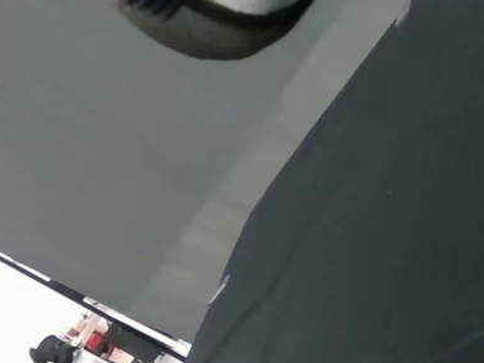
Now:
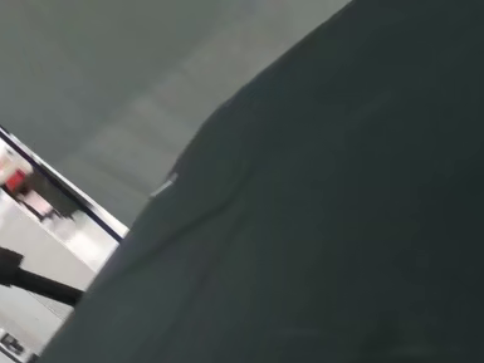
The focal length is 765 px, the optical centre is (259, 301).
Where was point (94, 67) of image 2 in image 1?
[140, 212]
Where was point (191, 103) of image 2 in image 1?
[236, 221]
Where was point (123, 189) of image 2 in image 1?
[192, 317]
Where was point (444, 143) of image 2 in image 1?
[458, 150]
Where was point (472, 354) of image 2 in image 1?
out of view
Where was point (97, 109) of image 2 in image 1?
[151, 250]
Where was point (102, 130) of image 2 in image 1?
[160, 267]
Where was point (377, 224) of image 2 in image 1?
[412, 242]
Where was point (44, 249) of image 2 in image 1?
out of view
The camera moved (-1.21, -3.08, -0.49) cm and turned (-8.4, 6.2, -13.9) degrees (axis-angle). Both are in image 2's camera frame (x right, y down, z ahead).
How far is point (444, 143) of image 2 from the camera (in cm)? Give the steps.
Match in image 1: (458, 150)
Lens distortion: small
Corrected for the turn = (458, 150) rotated by (8.4, -6.2, 13.9) degrees = (422, 79)
Disparity in y = 79 - 143 = -64 px
Pixels from centre = 79 - 301 = -222 px
Depth = (focal length * move down - pixels from centre * move ahead) / disparity = (765 * (-3.08) - (-222) * (-0.49)) / (-64) = (-2356.2 - 108.78) / (-64) = -2464.98 / (-64) = 38.5 cm
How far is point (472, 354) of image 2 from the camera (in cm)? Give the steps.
Match in image 1: out of view, so can't triangulate
Estimated depth ≈ 25.4 cm
